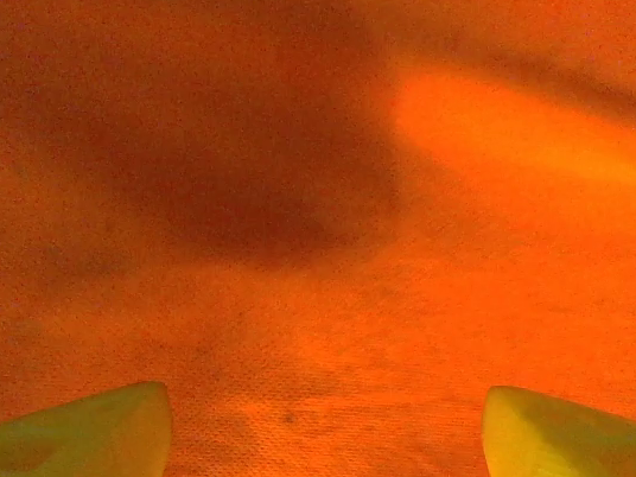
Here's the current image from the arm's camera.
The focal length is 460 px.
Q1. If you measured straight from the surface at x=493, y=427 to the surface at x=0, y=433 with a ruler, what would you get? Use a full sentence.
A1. The direct distance between the surface at x=493, y=427 and the surface at x=0, y=433 works out to 3.3 inches.

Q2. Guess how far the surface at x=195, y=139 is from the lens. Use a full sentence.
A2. Seen from the camera, the surface at x=195, y=139 lies at a depth of 4.8 inches.

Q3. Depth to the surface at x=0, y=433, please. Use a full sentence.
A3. The distance from the camera to the surface at x=0, y=433 is 2.7 inches.

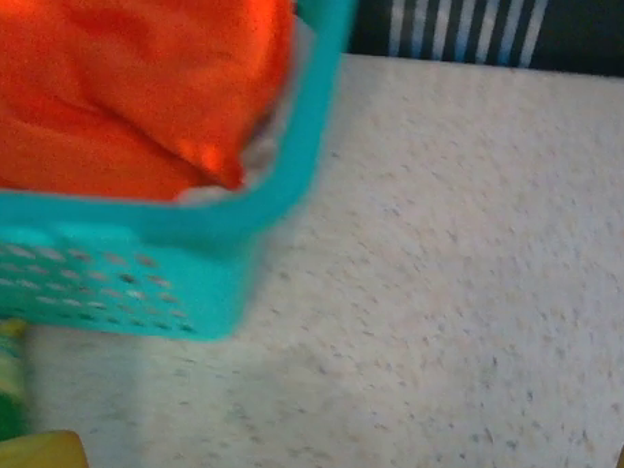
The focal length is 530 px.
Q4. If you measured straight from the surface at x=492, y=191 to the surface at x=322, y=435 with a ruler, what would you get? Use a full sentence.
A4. The direct distance between the surface at x=492, y=191 and the surface at x=322, y=435 works out to 7.2 inches.

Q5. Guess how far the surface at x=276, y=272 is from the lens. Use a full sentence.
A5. Seen from the camera, the surface at x=276, y=272 lies at a depth of 10.6 inches.

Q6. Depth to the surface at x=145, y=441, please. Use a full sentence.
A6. The distance from the camera to the surface at x=145, y=441 is 8.1 inches.

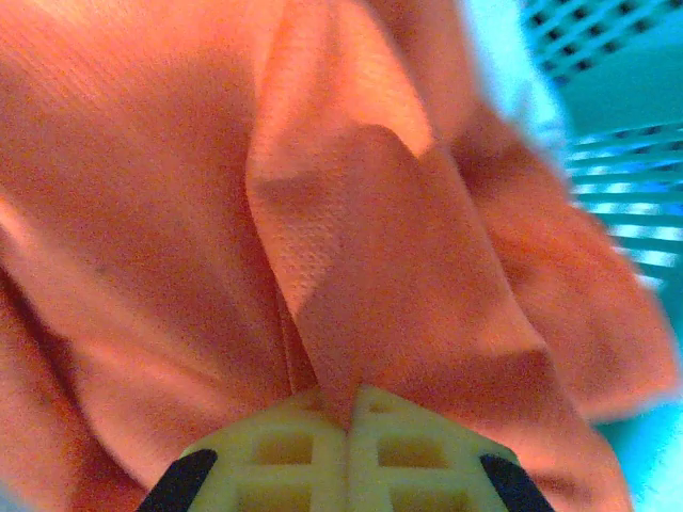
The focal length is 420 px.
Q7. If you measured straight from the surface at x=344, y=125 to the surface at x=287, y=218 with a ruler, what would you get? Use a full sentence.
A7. The direct distance between the surface at x=344, y=125 and the surface at x=287, y=218 works out to 1.0 inches.

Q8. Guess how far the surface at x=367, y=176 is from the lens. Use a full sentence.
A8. Seen from the camera, the surface at x=367, y=176 lies at a depth of 3.5 inches.

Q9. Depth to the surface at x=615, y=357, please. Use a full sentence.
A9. The distance from the camera to the surface at x=615, y=357 is 4.2 inches.

